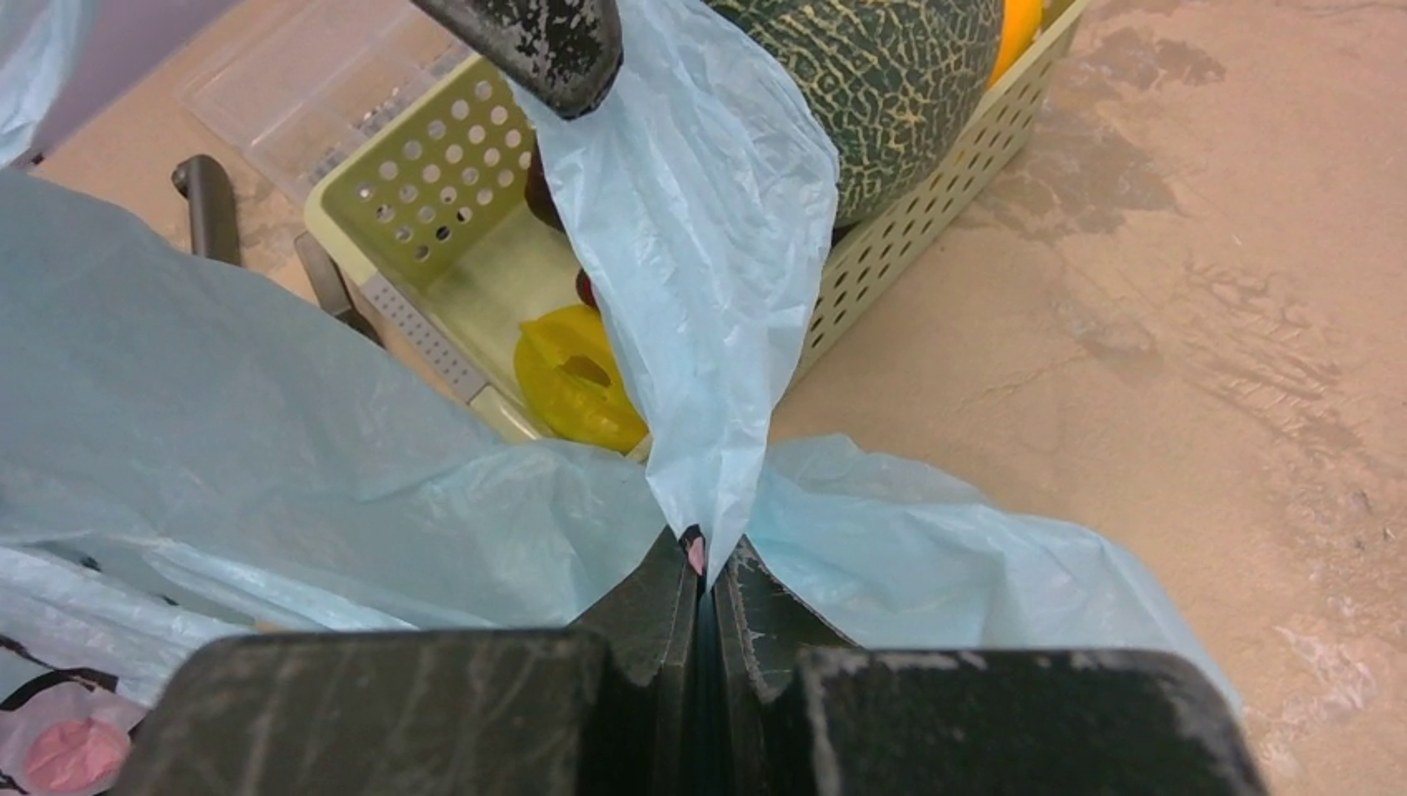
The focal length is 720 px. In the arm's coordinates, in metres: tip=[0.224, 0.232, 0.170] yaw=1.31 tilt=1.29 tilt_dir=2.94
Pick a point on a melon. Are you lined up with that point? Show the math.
Melon: at (886, 58)
Spot straight below the gripper: (707, 535)
Offset right in the picture ~ 0.047 m
Offset up in the picture ~ 0.117 m
Picture right, in the arm's axes = (cos(yaw), sin(yaw)) = (cos(1.31), sin(1.31)) = (0.258, 0.966)
Picture up, in the arm's axes = (-sin(yaw), cos(yaw)) = (-0.966, 0.258)
Move = offset right * picture right + offset up * picture up = 0.047 * (0.258, 0.966) + 0.117 * (-0.966, 0.258) = (-0.101, 0.076) m
Target = tip + move = (0.224, 0.232) + (-0.101, 0.076) = (0.123, 0.308) m
Length of the move = sqrt((-0.101)**2 + 0.076**2) = 0.126 m
Lined up (within 0.02 m)? 0.126 >= 0.02, so no
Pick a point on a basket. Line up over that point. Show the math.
Basket: at (457, 264)
Spot straight below the gripper: (707, 535)
Offset right in the picture ~ -0.169 m
Offset up in the picture ~ 0.201 m
Picture right, in the arm's axes = (cos(yaw), sin(yaw)) = (cos(1.31), sin(1.31)) = (0.258, 0.966)
Picture up, in the arm's axes = (-sin(yaw), cos(yaw)) = (-0.966, 0.258)
Move = offset right * picture right + offset up * picture up = -0.169 * (0.258, 0.966) + 0.201 * (-0.966, 0.258) = (-0.238, -0.111) m
Target = tip + move = (0.224, 0.232) + (-0.238, -0.111) = (-0.014, 0.121) m
Length of the move = sqrt((-0.238)**2 + (-0.111)**2) = 0.263 m
Lined up to begin with (within 0.02 m)? 0.263 >= 0.02, so no
